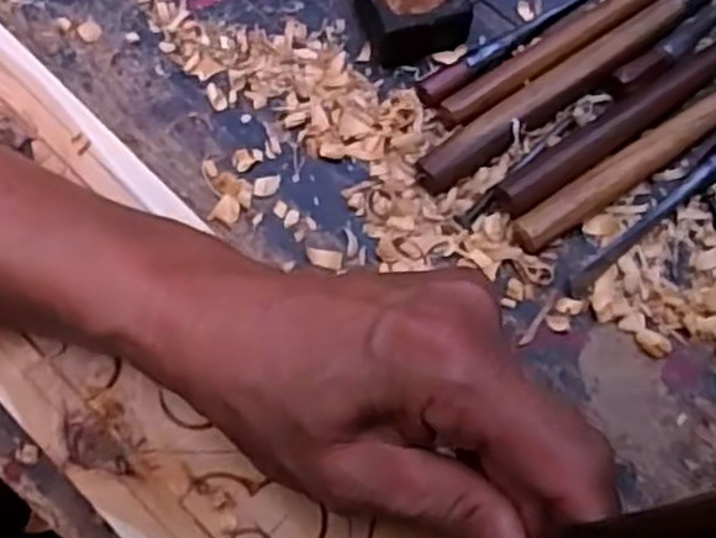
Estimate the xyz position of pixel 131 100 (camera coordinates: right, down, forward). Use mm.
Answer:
(-103, -77, 384)

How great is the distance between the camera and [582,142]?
0.355 meters

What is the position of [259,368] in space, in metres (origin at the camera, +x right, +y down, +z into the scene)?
(-0.028, 0.029, 0.249)

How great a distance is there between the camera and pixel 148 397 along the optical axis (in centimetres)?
31.8

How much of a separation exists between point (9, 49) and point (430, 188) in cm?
18.9

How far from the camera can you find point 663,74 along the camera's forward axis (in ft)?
1.217

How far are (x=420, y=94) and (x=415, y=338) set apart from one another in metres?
0.172

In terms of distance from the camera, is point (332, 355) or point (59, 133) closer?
point (332, 355)

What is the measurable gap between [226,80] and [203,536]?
0.196 m

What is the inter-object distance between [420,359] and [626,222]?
0.573ft

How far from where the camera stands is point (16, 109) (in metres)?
0.349

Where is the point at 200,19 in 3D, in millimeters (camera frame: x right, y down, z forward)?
(-74, -118, 392)

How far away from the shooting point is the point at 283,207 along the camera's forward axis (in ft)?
1.201

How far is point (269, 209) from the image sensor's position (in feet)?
1.204

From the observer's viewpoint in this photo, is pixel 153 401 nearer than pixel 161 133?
Yes

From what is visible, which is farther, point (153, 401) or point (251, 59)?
point (251, 59)

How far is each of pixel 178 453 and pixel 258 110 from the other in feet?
0.509

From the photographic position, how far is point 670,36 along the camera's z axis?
1.236 feet

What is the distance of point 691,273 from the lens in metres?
0.358

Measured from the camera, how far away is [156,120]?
0.380 m

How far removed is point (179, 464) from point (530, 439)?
5.72 inches

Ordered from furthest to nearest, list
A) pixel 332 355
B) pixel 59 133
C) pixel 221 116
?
pixel 221 116
pixel 59 133
pixel 332 355

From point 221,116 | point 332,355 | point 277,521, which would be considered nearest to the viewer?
point 332,355
